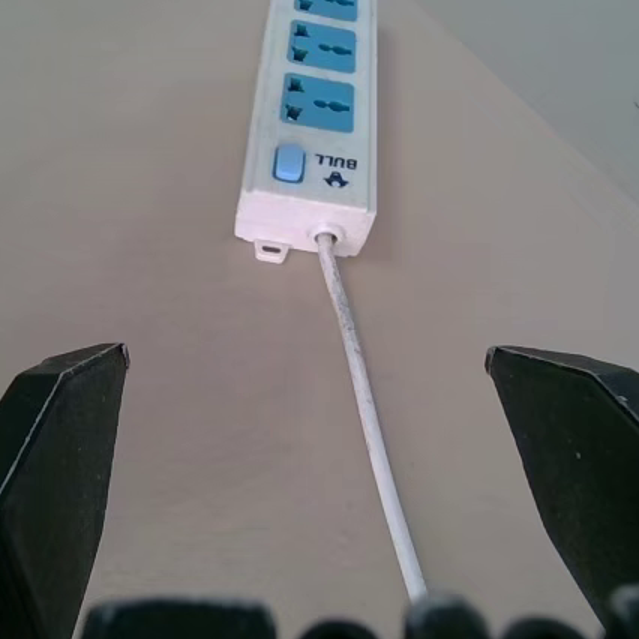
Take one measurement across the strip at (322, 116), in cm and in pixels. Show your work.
Actual span ≈ 5.8 cm
Edges: (253, 106), (376, 125)
Span in the image = √((376 - 253)² + (125 - 106)²) = 124 px
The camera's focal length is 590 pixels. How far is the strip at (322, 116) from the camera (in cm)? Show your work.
Depth = focal length · actual span / span in the image = 590 · 5.8 / 124 = 27.6 cm
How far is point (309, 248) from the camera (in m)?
0.267
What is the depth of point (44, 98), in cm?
30.8
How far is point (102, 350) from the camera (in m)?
0.096
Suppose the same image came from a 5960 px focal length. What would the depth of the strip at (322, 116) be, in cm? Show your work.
Depth = focal length · actual span / span in the image = 5960 · 5.8 / 124 = 278.8 cm
